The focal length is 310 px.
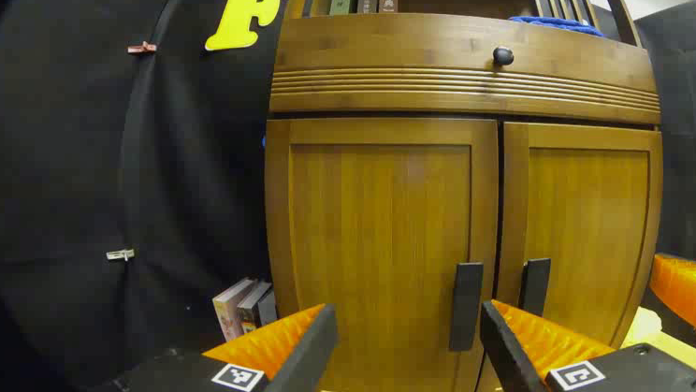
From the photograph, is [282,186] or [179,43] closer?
[282,186]

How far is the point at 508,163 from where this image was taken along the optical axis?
306 millimetres

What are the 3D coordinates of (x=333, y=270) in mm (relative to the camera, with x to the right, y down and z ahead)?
(-21, 106, 364)

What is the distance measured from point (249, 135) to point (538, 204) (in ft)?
2.410

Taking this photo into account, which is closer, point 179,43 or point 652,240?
point 652,240

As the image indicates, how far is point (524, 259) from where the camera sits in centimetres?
31.7

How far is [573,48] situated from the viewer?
0.265 metres

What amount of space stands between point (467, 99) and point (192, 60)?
888 millimetres

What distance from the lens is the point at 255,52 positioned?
775 millimetres

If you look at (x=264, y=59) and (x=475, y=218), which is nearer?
(x=475, y=218)

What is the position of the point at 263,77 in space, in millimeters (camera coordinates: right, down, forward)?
(-259, -375, 779)

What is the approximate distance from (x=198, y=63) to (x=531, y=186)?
0.970 meters

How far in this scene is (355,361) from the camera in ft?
1.261

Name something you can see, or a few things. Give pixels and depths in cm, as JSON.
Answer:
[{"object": "blue cloth", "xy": [558, 23], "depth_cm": 32.8}, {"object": "wooden shoe cabinet", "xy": [465, 95], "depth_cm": 30.5}, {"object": "round black knob", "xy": [502, 55], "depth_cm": 27.4}, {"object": "dark vertical handle", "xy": [467, 306], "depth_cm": 30.7}]

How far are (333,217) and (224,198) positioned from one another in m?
0.580

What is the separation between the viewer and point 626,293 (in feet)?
0.947

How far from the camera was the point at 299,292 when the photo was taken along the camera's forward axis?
0.376m

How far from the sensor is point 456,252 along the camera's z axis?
1.099ft
